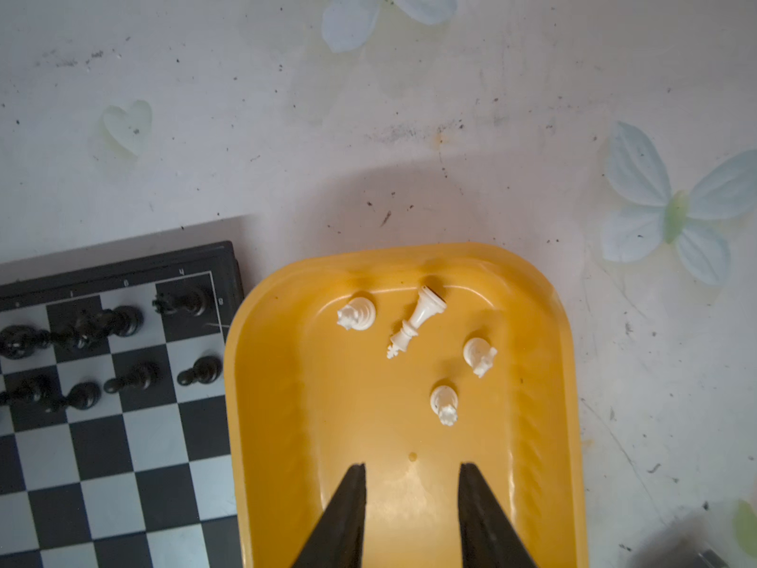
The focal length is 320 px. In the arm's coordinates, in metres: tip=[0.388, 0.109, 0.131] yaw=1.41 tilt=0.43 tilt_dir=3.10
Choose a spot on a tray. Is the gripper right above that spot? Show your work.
Tray: pixel (281, 393)
Spot straight below the gripper: (417, 373)
Error right in the image ~ -0.080 m
Error up in the image ~ -0.006 m
Image right, in the arm's axes = (cos(yaw), sin(yaw)) = (cos(1.41), sin(1.41)) = (0.160, 0.987)
Image up, in the arm's axes = (-sin(yaw), cos(yaw)) = (-0.987, 0.160)
Move = error right * image right + error up * image up = -0.080 * (0.160, 0.987) + (-0.006) * (-0.987, 0.160) = (-0.007, -0.080) m
Target = tip + move = (0.388, 0.109) + (-0.007, -0.080) = (0.381, 0.029) m
Distance to move = sqrt((-0.007)**2 + (-0.080)**2) = 0.080 m
Lined up (within 0.02 m)? 0.080 >= 0.02, so no
